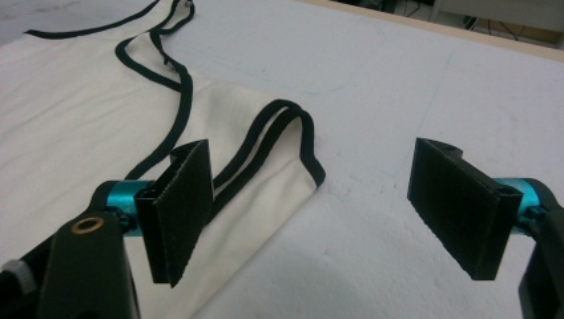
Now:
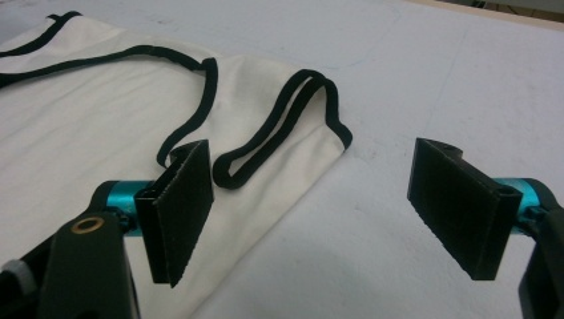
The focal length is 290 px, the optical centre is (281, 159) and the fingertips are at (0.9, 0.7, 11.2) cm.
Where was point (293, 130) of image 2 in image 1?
[264, 164]
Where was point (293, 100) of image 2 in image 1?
[265, 131]
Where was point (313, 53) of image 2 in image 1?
[294, 77]
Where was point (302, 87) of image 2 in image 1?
[276, 117]
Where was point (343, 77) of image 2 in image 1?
[323, 104]
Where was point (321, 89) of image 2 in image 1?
[296, 120]
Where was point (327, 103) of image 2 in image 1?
[303, 133]
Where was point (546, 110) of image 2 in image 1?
[527, 144]
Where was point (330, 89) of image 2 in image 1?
[306, 120]
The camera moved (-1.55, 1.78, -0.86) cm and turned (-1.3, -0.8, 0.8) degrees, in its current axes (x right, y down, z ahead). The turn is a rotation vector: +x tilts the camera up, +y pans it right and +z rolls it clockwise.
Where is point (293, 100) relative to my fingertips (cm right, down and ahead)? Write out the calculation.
In image 1: (265, 131)
Lens distortion: small
Without the rotation = (265, 131) rotated by (1.3, 0.8, -0.8) degrees = (269, 125)
Shift in y = 125 - 100 = 25 px
Pixels from centre = 125 - 159 = -34 px
Depth = (focal length * move down - pixels from centre * move ahead) / shift = (290 * 1.78 - (-34) * (-0.86)) / 25 = (516.2 - 29.24) / 25 = 486.96 / 25 = 19.5 cm
Right of the camera = (x - centre x) * depth / focal length = (293 - 281) * 19.5 / 290 = 0.8 cm
Down from the camera = (y - centre y) * depth / focal length = (100 - 159) * 19.5 / 290 = -4.0 cm
From the fingertips = (right, down, depth) - fingertips = (0.8, -4.0, 19.5) - (0.9, 0.7, 11.2) = (-0.1, -4.7, 8.3) cm
Would closing now pinch that exact spot? no
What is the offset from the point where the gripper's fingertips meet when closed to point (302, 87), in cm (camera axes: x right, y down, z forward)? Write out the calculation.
In image 1: (276, 117)
Lens distortion: small
Without the rotation = (276, 117) rotated by (1.3, 0.8, -0.8) degrees = (279, 110)
Shift in x = 279 - 302 = -23 px
Pixels from centre = 279 - 281 = -2 px
Depth = (focal length * move right - pixels from centre * move ahead) / shift = (290 * (-1.55) - (-2) * (-0.86)) / (-23) = (-449.5 - 1.72) / (-23) = -451.22 / (-23) = 19.6 cm
Right of the camera = (x - centre x) * depth / focal length = (302 - 281) * 19.6 / 290 = 1.4 cm
Down from the camera = (y - centre y) * depth / focal length = (87 - 159) * 19.6 / 290 = -4.9 cm
From the fingertips = (right, down, depth) - fingertips = (1.4, -4.9, 19.6) - (0.9, 0.7, 11.2) = (0.5, -5.6, 8.4) cm
Would closing now pinch that exact spot? no
